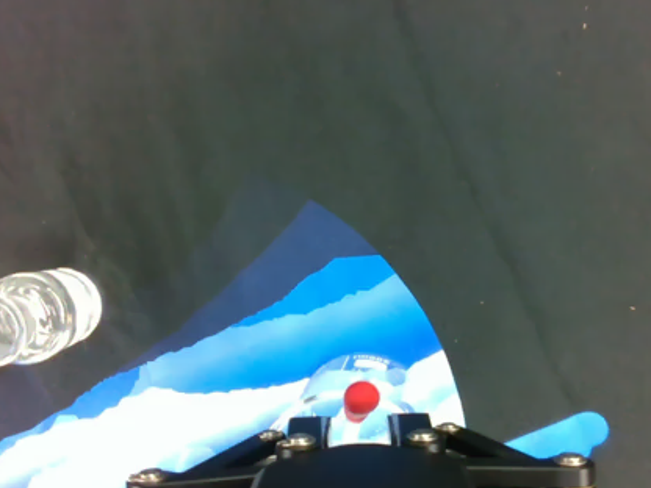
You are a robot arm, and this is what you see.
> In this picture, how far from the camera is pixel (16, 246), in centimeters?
41.9 cm
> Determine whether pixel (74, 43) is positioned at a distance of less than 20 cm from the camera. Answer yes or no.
no
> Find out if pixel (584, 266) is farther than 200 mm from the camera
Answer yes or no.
yes
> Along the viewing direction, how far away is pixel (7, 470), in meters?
0.434 m
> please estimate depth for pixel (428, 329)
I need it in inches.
15.6 in
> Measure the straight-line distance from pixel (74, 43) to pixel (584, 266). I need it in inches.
12.2 in
